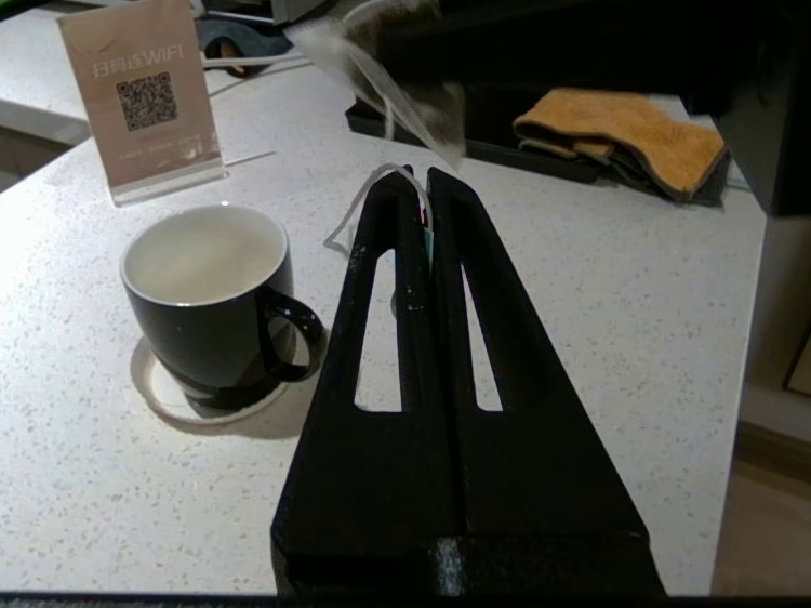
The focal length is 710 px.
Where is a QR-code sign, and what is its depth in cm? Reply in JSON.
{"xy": [145, 94], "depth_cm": 57.2}
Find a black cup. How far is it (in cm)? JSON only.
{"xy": [208, 262], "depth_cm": 41.2}
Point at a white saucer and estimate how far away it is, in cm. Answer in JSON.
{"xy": [155, 381], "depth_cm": 43.1}
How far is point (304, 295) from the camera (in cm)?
49.0
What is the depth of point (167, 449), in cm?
39.3
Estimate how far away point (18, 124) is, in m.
0.790
